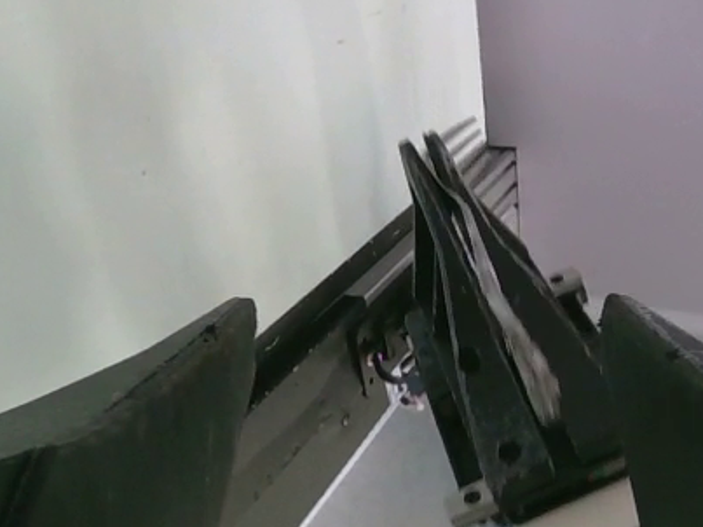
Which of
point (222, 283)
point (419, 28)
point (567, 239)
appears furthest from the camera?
point (567, 239)

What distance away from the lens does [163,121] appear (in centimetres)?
37.4

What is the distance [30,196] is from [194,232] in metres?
0.102

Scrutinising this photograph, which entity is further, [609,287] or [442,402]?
[609,287]

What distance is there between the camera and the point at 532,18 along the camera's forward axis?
2.487 feet

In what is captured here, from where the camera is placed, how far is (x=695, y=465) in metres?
0.092

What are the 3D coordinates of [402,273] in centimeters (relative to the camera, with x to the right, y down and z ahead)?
(4.7, 0.8, 61.9)

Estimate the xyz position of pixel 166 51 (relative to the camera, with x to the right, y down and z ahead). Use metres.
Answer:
(-0.098, -0.113, 0.370)

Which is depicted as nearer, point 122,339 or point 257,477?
point 122,339

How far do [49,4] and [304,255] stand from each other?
0.238 m

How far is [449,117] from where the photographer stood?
0.681 metres

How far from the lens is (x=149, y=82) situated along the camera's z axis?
363 mm

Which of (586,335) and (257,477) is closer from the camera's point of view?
(586,335)

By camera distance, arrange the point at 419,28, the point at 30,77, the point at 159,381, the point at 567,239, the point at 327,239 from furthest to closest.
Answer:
the point at 567,239 → the point at 419,28 → the point at 327,239 → the point at 30,77 → the point at 159,381

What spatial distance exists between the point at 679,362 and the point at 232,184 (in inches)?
13.98

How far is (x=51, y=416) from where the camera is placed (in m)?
0.089

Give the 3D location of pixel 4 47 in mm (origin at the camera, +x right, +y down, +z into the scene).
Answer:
(-144, -90, 298)

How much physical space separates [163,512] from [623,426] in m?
0.084

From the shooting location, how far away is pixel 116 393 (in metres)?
0.097

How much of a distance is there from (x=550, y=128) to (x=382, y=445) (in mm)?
435

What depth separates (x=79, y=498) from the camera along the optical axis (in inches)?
3.14

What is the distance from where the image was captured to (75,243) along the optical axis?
1.117 feet

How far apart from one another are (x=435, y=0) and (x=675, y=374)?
1.946 feet
